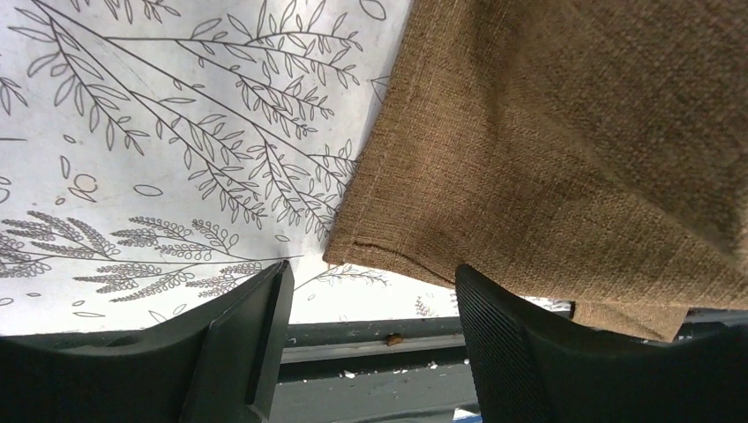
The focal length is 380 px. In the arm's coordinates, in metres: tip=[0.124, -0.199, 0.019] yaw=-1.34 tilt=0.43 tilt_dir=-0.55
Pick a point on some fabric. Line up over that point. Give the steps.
Fabric: at (554, 165)
Going straight down, the gripper lands at: (366, 255)
Offset right in the picture: about 0.056 m
Offset up in the picture: about 0.044 m
Picture right, in the arm's axes = (cos(yaw), sin(yaw)) = (cos(-1.34), sin(-1.34)) = (0.229, -0.973)
Picture up, in the arm's axes = (-sin(yaw), cos(yaw)) = (0.973, 0.229)
Move = offset right * picture right + offset up * picture up = 0.056 * (0.229, -0.973) + 0.044 * (0.973, 0.229) = (0.056, -0.044) m
Goal = tip + move = (0.124, -0.199) + (0.056, -0.044) = (0.180, -0.243) m
Distance to move = sqrt(0.056^2 + (-0.044)^2) = 0.071 m
Already lined up (within 0.02 m)? 0.071 >= 0.02, so no
